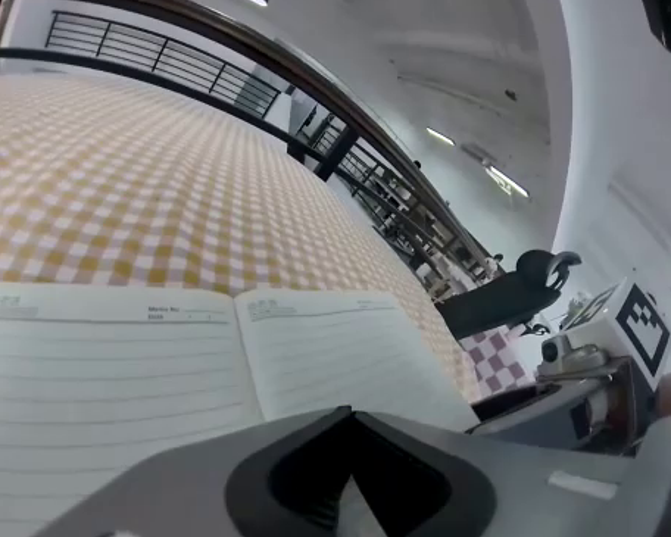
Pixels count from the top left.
Input: depth from camera for the spot at pixel (396, 278)
(in millimeters) Number only.
Output: 392
Input: What is the distance between the camera and the spot at pixel (287, 112) in millimeters? Number only.
Output: 4806
Input: How far are the spot at pixel (499, 350) and the spot at pixel (214, 372) from each other in millimeters? Number only.
Output: 1343
Input: Let me check the distance from the spot at pixel (396, 278) to the spot at pixel (265, 355). (in millimeters) Number only.
Output: 309
Input: How far back is the spot at pixel (499, 350) relative to the spot at pixel (265, 355), as seen by the camera in millimeters? Number only.
Output: 839
Input: I'd like to know the distance between the spot at pixel (214, 280) and the spot at pixel (230, 212). (in millimeters) Number only.
Output: 100
